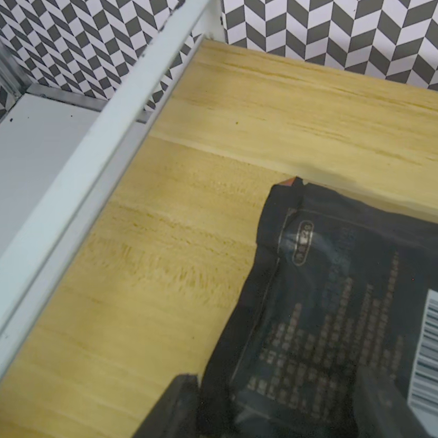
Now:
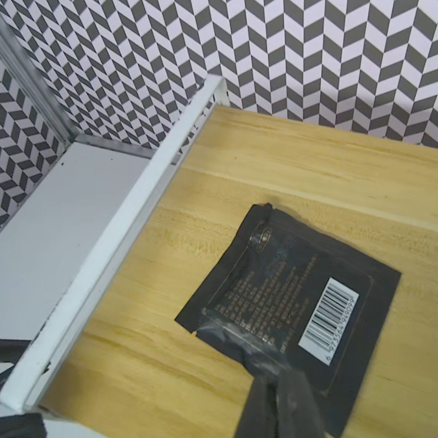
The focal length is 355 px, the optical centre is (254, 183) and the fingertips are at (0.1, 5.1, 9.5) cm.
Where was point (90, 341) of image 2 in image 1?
out of view
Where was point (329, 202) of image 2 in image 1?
[393, 199]
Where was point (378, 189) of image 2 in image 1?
out of view
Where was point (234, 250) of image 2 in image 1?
[259, 272]
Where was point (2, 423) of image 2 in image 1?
out of view
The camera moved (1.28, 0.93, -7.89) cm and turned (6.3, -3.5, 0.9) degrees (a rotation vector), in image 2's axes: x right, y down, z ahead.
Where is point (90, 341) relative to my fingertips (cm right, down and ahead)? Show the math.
Same point in image 1: out of view, so can't triangulate
Depth by eye ~ 17.0 cm
Right of the camera ~ -8.0 cm
Down from the camera ~ 7.1 cm
From the fingertips = (right, down, depth) - fingertips = (-8.0, 7.1, 17.0) - (0.1, 5.1, 9.5) = (-8.1, 2.0, 7.5) cm
Would the fingertips close on that exact spot? no
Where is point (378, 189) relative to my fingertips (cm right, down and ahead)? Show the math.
Same point in image 1: out of view, so can't triangulate
Depth by eye ~ 20.8 cm
Right of the camera = (x - centre x) * depth / focal length = (378 - 254) * 20.8 / 355 = 7.3 cm
Down from the camera = (y - centre y) * depth / focal length = (189 - 183) * 20.8 / 355 = 0.4 cm
From the fingertips = (right, down, depth) - fingertips = (7.3, 0.4, 20.8) - (0.1, 5.1, 9.5) = (7.2, -4.7, 11.3) cm
Would the fingertips close on that exact spot? no
